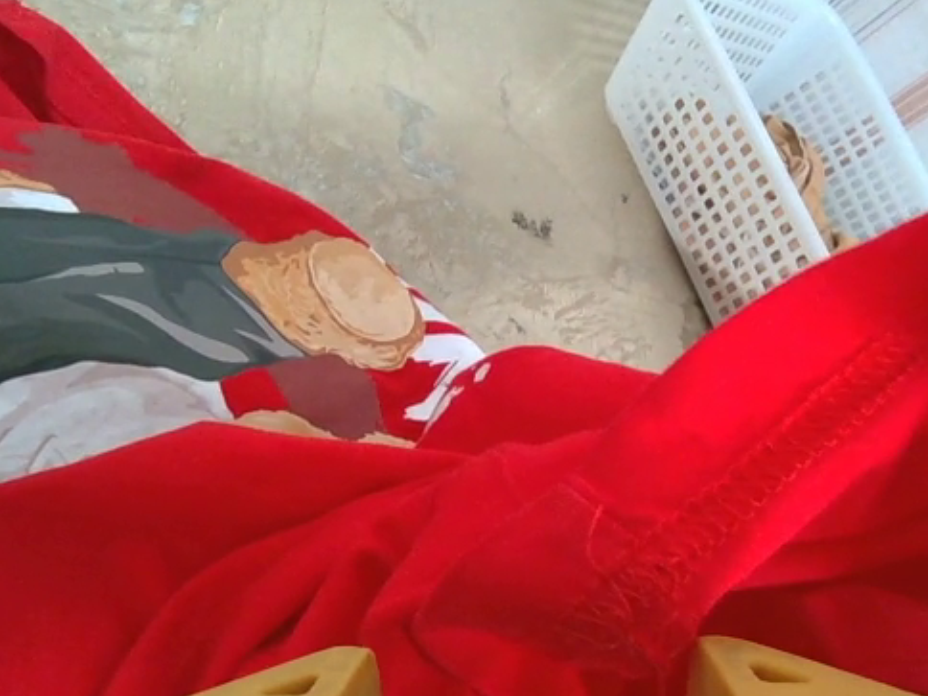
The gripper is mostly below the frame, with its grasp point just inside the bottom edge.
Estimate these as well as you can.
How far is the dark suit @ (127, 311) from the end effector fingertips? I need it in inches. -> Roughly 7.3 in.
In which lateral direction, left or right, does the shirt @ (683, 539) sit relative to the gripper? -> From what I can see, right.
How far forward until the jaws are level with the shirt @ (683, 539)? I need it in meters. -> Still 0.010 m.
